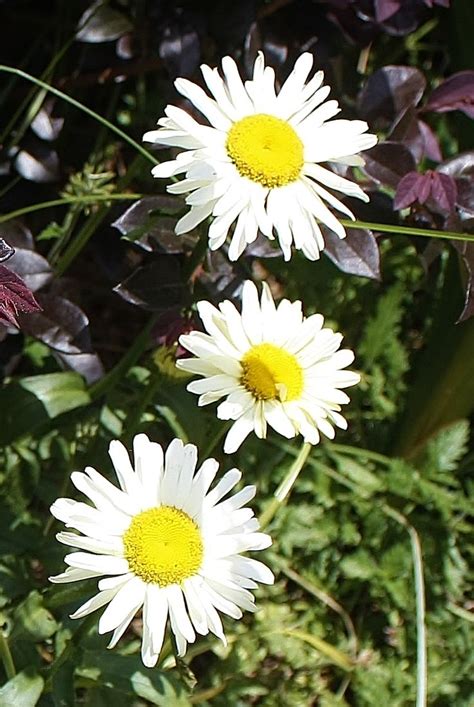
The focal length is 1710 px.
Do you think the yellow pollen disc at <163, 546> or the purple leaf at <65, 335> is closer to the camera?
the yellow pollen disc
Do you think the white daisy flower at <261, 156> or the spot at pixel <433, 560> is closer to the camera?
the white daisy flower at <261, 156>
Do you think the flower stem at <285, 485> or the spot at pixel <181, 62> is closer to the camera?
the flower stem at <285, 485>
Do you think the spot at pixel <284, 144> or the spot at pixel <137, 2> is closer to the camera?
the spot at pixel <284, 144>
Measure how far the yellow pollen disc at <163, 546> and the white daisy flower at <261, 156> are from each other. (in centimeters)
11 centimeters
